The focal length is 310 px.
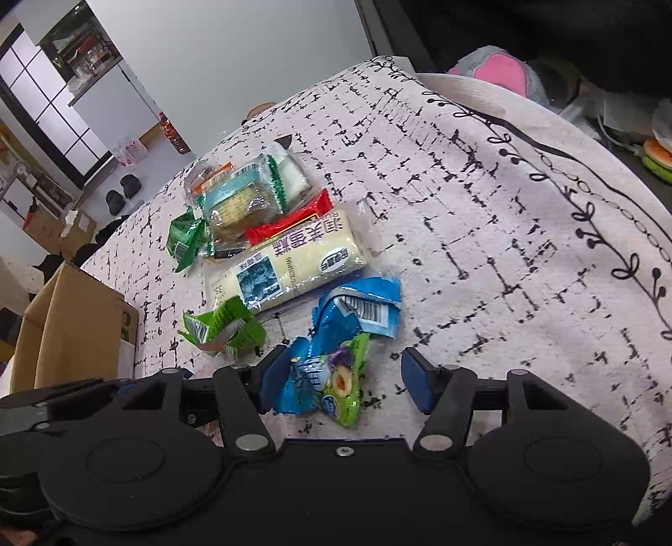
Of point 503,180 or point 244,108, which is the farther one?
point 244,108

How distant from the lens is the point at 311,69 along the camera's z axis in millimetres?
1160

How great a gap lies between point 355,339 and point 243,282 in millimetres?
92

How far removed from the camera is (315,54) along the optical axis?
1.11 meters

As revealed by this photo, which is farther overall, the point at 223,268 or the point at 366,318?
the point at 223,268

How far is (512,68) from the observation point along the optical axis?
0.660 ft

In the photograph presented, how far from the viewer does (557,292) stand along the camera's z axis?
0.15m

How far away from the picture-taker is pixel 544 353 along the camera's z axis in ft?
0.45

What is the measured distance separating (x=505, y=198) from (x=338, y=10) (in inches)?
53.02

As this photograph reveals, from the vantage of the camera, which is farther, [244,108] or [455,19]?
[244,108]

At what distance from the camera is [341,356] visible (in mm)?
149

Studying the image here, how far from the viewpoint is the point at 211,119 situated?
1.15m

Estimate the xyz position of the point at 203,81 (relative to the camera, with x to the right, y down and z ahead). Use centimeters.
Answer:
(-58.4, -80.0, 101.3)

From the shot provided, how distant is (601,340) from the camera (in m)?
0.12

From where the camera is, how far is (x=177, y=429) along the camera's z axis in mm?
55

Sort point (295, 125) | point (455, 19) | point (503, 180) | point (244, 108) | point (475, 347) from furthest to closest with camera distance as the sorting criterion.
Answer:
point (244, 108) → point (295, 125) → point (455, 19) → point (503, 180) → point (475, 347)

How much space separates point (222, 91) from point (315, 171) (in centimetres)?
118.2

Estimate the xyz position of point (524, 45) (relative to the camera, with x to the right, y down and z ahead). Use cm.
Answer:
(17.4, -22.4, 20.4)

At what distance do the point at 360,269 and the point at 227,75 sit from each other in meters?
1.28

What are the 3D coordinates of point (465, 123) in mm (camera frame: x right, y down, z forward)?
(85, -109, 193)

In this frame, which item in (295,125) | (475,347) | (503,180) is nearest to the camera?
(475,347)

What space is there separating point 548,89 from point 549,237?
218 mm

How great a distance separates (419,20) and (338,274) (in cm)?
26.8
